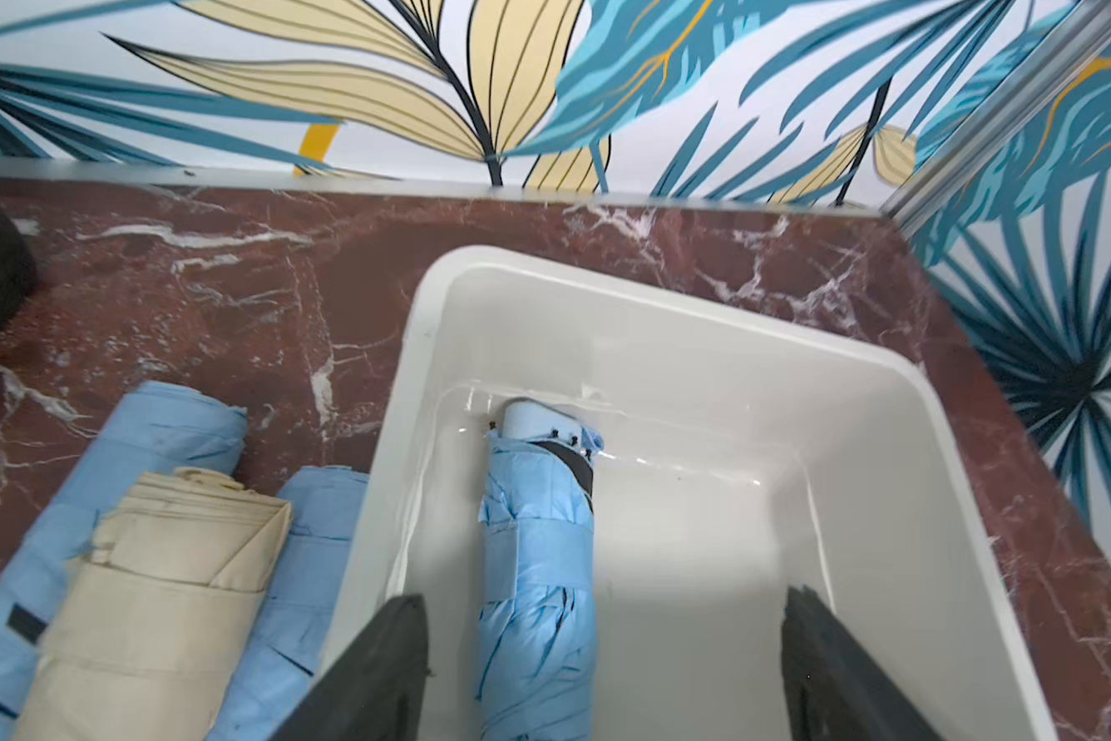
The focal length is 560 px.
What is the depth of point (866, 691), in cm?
7.1
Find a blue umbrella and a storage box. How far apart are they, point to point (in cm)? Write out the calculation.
Blue umbrella: at (536, 515), depth: about 29.7 cm
Storage box: at (780, 473), depth: about 40.8 cm
Difference in the image plane: about 16.6 cm
Depth difference = 40.8 - 29.7 = 11.1 cm
Total distance = sqrt(difference in the image plane^2 + depth difference^2) = sqrt(16.6^2 + 11.1^2) = 20.0 cm
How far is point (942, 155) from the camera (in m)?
0.675
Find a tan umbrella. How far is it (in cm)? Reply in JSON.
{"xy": [143, 643], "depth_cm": 21.3}
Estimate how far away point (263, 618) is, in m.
0.254
